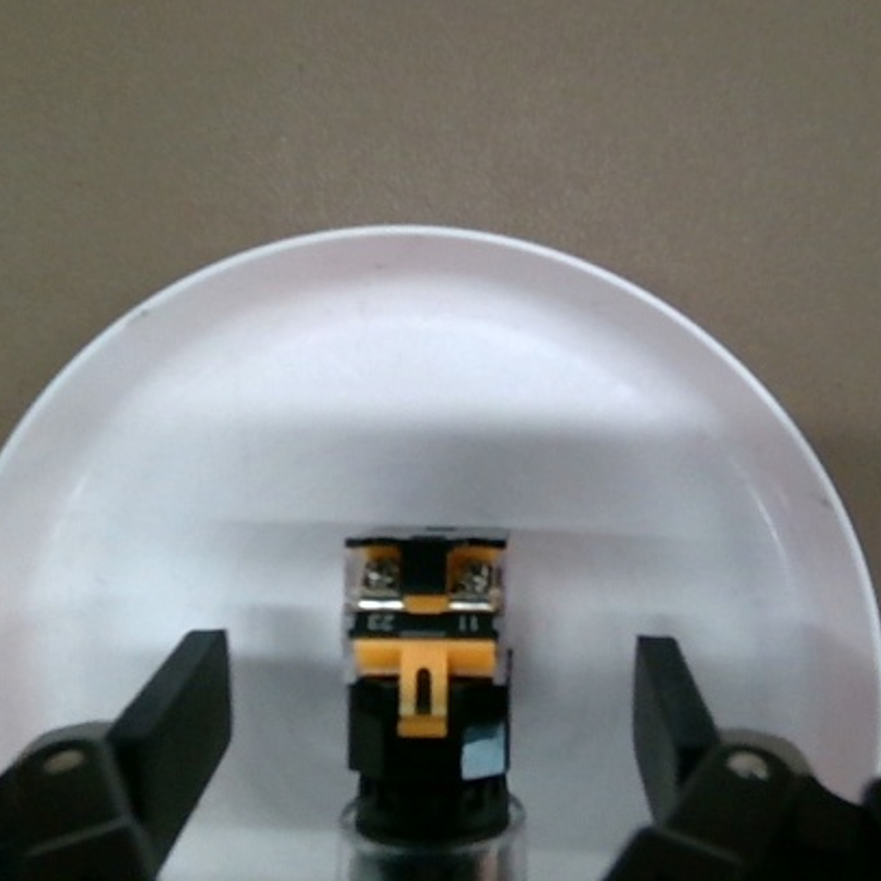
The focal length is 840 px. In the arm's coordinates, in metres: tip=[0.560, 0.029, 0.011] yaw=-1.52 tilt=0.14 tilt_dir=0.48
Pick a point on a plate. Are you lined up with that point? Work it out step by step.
Plate: at (422, 361)
Spot straight below the gripper: (438, 669)
Error right in the image ≈ -0.004 m
Error up in the image ≈ 0.060 m
Image right, in the arm's axes = (cos(yaw), sin(yaw)) = (cos(-1.52), sin(-1.52)) = (0.051, -0.999)
Image up, in the arm's axes = (-sin(yaw), cos(yaw)) = (0.999, 0.051)
Move = error right · image right + error up · image up = -0.004 · (0.051, -0.999) + 0.060 · (0.999, 0.051) = (0.060, 0.007) m
New position = tip + move = (0.560, 0.029) + (0.060, 0.007) = (0.620, 0.036) m
Distance to move = √(0.060² + 0.007²) = 0.060 m
Lined up (within 0.02 m)? 0.060 ≥ 0.02, so no
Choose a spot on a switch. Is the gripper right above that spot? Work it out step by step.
Switch: at (422, 678)
Spot straight below the gripper: (438, 669)
Error right in the image ≈ -0.001 m
Error up in the image ≈ 0.007 m
Image right, in the arm's axes = (cos(yaw), sin(yaw)) = (cos(-1.52), sin(-1.52)) = (0.051, -0.999)
Image up, in the arm's axes = (-sin(yaw), cos(yaw)) = (0.999, 0.051)
Move = error right · image right + error up · image up = -0.001 · (0.051, -0.999) + 0.007 · (0.999, 0.051) = (0.007, 0.001) m
New position = tip + move = (0.560, 0.029) + (0.007, 0.001) = (0.567, 0.030) m
Distance to move = √(0.007² + 0.001²) = 0.007 m
Lined up (within 0.02 m)? 0.007 < 0.02, so yes
